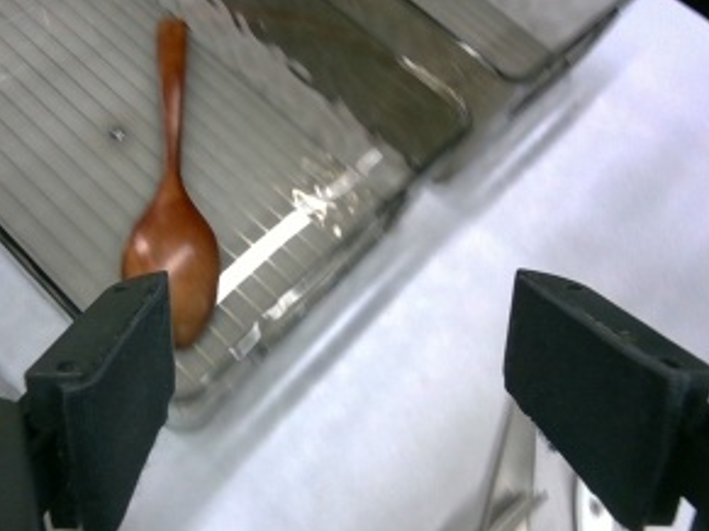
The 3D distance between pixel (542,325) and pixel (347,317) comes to 154 millimetres.
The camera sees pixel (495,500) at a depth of 222 millimetres.
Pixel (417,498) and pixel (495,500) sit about 32 millimetres from each other.
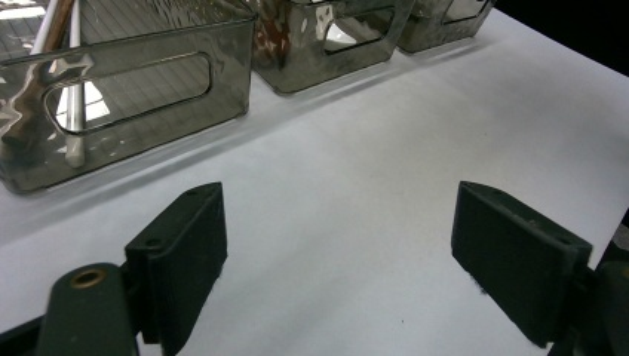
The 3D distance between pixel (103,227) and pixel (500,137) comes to 320 millimetres.
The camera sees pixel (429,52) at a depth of 377 millimetres.
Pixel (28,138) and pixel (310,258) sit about 152 millimetres from each other.
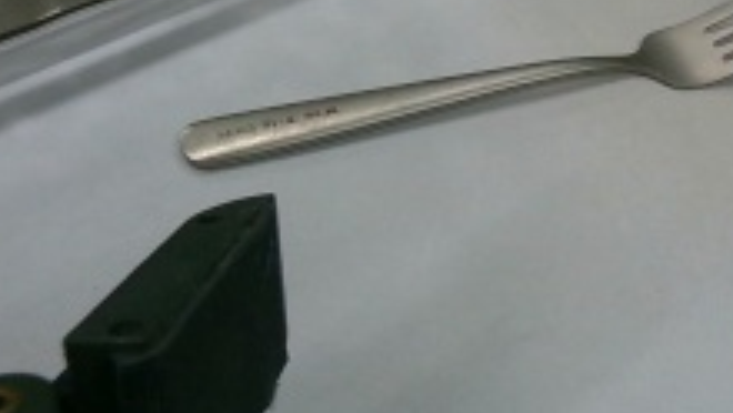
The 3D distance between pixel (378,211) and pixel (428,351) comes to 37 millimetres.
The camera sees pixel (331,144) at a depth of 187 millimetres.
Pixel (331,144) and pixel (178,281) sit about 111 millimetres from each other.
